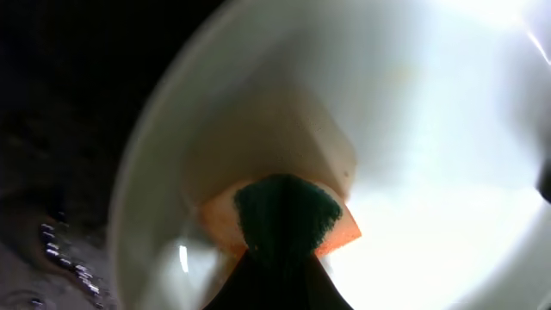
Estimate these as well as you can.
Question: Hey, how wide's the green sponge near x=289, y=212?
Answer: 2.9 cm wide.

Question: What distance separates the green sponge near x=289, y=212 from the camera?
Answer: 8.8 cm.

